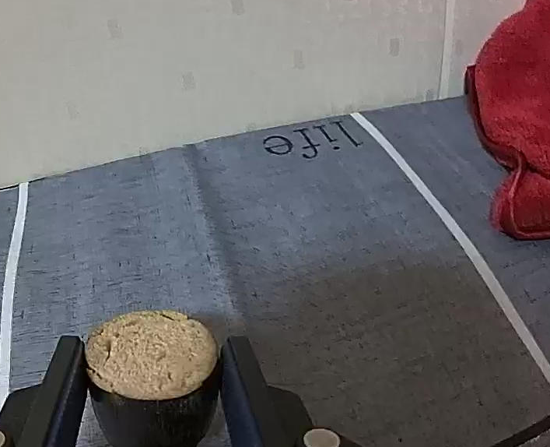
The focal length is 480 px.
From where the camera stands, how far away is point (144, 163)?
251mm

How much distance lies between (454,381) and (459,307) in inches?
1.29

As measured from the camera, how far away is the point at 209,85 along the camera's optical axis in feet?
0.81

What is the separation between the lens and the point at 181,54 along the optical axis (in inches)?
9.13

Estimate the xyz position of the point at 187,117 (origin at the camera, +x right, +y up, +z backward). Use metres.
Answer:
(-0.047, 0.058, -0.255)

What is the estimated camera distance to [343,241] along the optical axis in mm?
204

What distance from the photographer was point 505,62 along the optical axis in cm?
23.6

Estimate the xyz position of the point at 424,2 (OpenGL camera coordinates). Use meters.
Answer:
(0.097, 0.129, -0.258)

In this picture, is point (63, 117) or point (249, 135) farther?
point (249, 135)

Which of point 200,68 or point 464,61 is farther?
point 464,61

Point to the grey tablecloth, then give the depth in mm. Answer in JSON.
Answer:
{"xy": [318, 239], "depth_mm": 205}

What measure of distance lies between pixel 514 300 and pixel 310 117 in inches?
6.31

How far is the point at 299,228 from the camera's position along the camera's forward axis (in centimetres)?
21.1

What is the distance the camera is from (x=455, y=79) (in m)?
0.30

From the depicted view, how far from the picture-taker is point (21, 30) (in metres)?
0.19

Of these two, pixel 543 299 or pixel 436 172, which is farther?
pixel 436 172

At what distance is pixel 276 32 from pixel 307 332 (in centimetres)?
15.7

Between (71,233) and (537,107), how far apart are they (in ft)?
0.82
